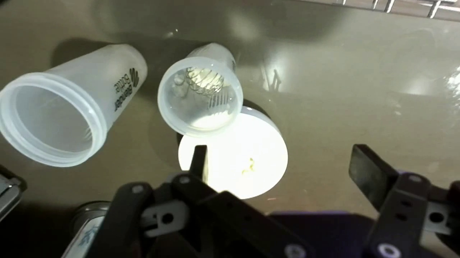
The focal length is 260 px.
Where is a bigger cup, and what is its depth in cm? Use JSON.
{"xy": [53, 105], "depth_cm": 28.7}
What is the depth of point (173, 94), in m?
0.313
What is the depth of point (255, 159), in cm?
40.7
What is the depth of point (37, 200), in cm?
55.5
